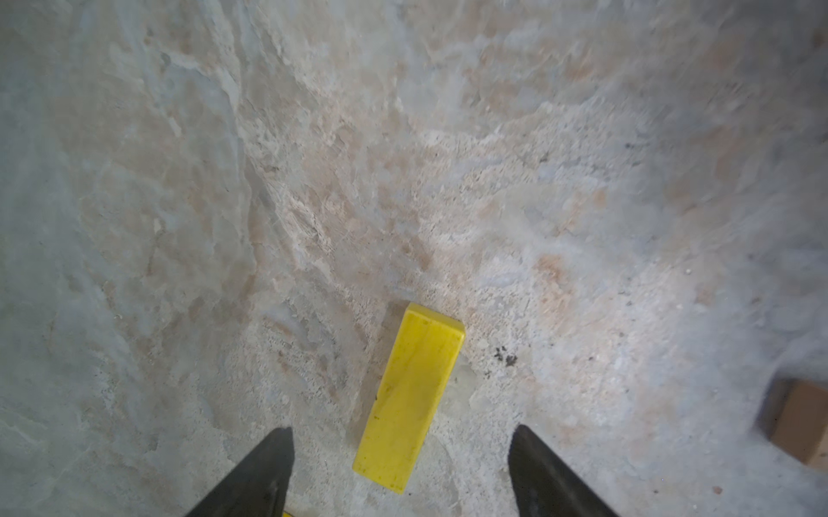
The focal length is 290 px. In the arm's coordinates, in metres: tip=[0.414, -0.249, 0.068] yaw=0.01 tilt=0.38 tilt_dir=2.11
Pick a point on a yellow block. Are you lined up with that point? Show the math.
Yellow block: at (432, 334)
Where the gripper would land: (418, 380)
Gap right in the image ≈ 0.006 m
Gap up in the image ≈ 0.020 m
Image right, in the arm's axes = (cos(yaw), sin(yaw)) = (cos(0.01), sin(0.01)) = (1.000, 0.010)
Image up, in the arm's axes = (-sin(yaw), cos(yaw)) = (-0.010, 1.000)
Move = gap right · image right + gap up · image up = 0.006 · (1.000, 0.010) + 0.020 · (-0.010, 1.000) = (0.006, 0.020) m
Target = tip + move = (0.414, -0.249) + (0.006, 0.020) = (0.420, -0.229) m
Distance to move = √(0.006² + 0.020²) = 0.021 m
Lined up (within 0.02 m)? 0.021 ≥ 0.02, so no
